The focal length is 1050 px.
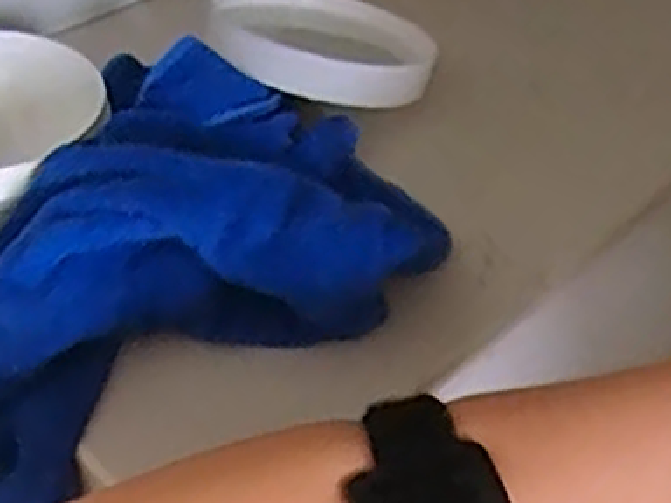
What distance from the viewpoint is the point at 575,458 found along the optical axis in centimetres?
26.5

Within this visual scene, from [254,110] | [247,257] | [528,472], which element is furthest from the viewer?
[254,110]

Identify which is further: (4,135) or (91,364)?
(4,135)

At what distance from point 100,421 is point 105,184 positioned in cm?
7.9

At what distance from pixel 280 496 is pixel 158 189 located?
13.3cm

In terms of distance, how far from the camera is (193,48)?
416 mm

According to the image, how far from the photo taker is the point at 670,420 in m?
0.27

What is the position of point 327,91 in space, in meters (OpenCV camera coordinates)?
(-0.003, -0.067, 0.436)

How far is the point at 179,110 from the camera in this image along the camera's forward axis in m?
0.40

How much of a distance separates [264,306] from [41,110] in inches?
6.00

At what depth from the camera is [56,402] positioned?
1.116ft

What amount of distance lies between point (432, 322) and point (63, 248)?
0.437 ft

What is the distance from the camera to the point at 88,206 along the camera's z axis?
35.0 centimetres

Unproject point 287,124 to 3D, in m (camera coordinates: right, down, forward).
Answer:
(-0.019, -0.051, 0.422)

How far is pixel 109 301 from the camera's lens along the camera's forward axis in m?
0.34

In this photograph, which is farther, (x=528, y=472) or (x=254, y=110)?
(x=254, y=110)

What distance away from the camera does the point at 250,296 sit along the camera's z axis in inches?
13.83

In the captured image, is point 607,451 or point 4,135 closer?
point 607,451

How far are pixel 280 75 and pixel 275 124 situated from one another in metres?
0.03

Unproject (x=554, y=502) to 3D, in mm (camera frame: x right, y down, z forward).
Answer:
(52, 60, 257)

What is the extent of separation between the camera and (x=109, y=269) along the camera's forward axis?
13.59 inches

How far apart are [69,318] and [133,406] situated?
0.118 feet

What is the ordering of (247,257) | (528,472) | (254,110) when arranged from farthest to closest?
(254,110), (247,257), (528,472)
